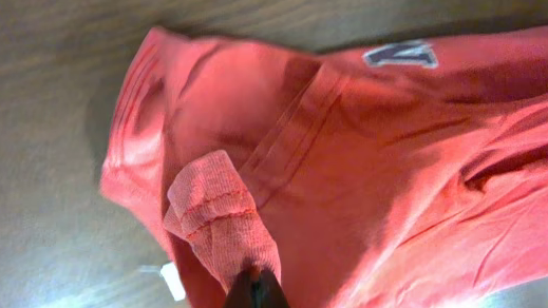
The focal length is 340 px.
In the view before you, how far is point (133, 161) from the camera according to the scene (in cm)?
21.6

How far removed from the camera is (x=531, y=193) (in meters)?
0.293

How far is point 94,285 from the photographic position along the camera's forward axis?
0.240 meters

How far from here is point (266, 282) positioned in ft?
0.269

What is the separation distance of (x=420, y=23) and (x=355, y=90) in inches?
2.35

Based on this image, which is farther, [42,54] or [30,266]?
[30,266]

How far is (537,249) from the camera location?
314 mm

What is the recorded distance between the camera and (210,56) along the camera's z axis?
20.9cm

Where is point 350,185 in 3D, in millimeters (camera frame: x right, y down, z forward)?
(53, 22, 243)

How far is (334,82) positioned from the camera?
0.232m

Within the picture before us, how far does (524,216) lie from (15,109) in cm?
39.1

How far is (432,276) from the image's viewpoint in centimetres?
30.2

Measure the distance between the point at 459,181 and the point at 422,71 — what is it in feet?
0.315

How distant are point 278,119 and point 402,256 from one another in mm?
161

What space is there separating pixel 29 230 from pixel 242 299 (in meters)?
0.213

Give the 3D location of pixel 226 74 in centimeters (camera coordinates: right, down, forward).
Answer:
(-3.0, -5.0, 21.6)

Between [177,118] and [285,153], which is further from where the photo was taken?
[285,153]

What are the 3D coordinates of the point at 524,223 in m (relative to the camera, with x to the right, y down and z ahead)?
(0.217, 0.060, 0.302)

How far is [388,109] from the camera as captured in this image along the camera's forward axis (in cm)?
24.2

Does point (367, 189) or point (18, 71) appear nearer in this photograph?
point (18, 71)

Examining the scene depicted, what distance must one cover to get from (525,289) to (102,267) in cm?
38.4
